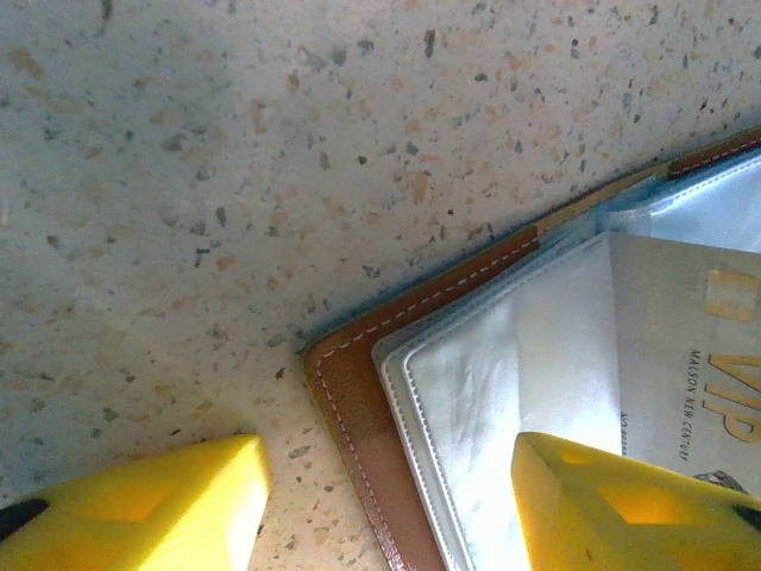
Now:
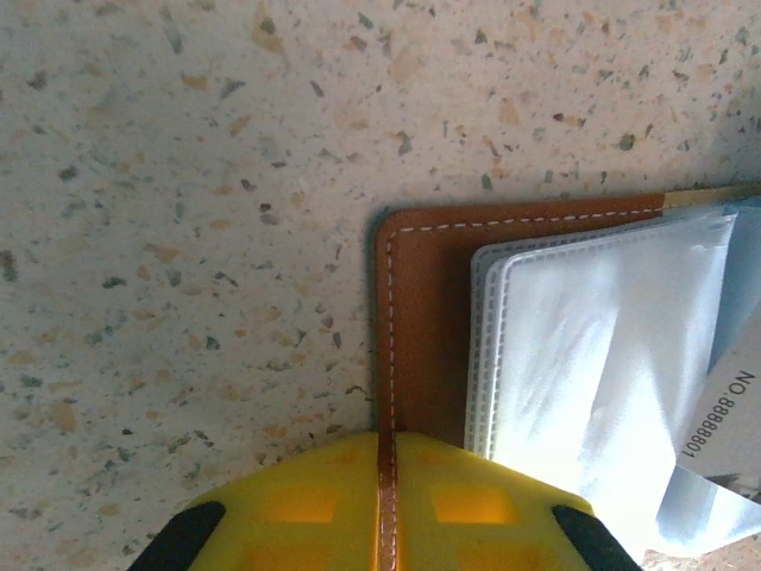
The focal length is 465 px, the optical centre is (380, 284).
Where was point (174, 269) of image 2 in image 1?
[516, 77]
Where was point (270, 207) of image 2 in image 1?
[578, 43]
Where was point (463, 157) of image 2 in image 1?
[679, 37]
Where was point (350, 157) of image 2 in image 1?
[626, 17]
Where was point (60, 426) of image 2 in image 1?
[415, 195]
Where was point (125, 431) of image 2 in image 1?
[450, 211]
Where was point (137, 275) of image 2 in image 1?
[495, 75]
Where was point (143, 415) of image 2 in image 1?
[463, 200]
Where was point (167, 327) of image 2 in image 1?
[498, 125]
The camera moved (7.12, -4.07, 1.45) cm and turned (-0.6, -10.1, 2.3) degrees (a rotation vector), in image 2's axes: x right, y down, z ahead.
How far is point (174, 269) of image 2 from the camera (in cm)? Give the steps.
In image 1: (516, 77)
Lens distortion: small
Without the rotation = (516, 77) rotated by (0.6, 10.1, -2.3) degrees = (602, 49)
Shift in x = 602 - 174 = 428 px
Pixels from centre = 602 - 380 = 222 px
Depth = (focal length · move right - pixels from centre · move ahead) / shift = (465 · 7.12 - 222 · 1.45) / 428 = (3310.8 - 321.9) / 428 = 2988.9 / 428 = 7.0 cm
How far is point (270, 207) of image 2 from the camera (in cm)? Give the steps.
In image 1: (578, 43)
Lens distortion: small
Without the rotation = (578, 43) rotated by (0.6, 10.1, -2.3) degrees = (674, 3)
Shift in x = 674 - 270 = 404 px
Pixels from centre = 674 - 380 = 294 px
Depth = (focal length · move right - pixels from centre · move ahead) / shift = (465 · 7.12 - 294 · 1.45) / 404 = (3310.8 - 426.3) / 404 = 2884.5 / 404 = 7.1 cm
